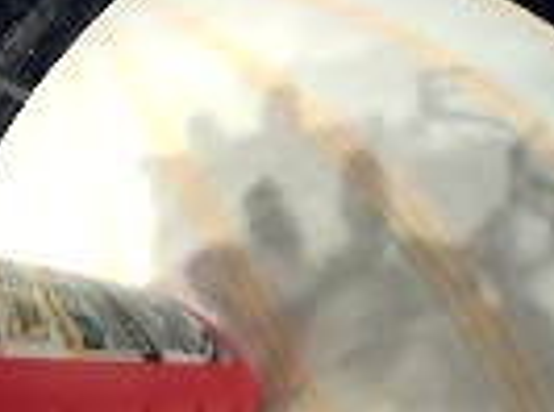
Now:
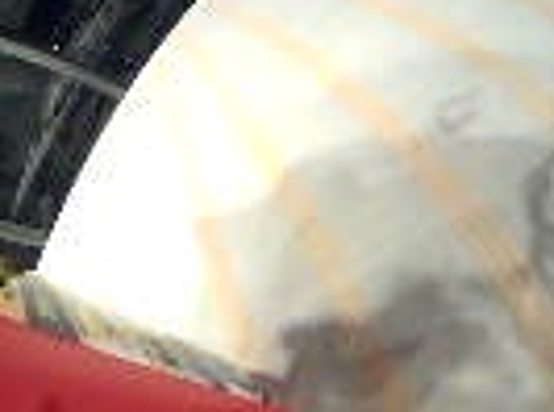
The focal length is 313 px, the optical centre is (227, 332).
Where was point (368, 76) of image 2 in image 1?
[175, 105]
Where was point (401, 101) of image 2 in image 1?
[191, 127]
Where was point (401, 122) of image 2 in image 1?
[185, 147]
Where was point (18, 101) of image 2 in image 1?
out of view
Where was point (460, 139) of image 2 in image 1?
[224, 157]
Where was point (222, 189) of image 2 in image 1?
[62, 210]
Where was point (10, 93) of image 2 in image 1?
out of view
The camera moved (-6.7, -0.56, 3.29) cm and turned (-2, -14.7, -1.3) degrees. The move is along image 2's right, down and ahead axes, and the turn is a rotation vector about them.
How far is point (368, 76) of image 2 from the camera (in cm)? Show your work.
Match in image 1: (175, 105)
Lens distortion: too large to triangulate
Depth ≈ 13.8 cm
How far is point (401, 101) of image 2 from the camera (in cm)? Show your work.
Match in image 1: (191, 127)
Lens distortion: too large to triangulate
Depth ≈ 12.4 cm
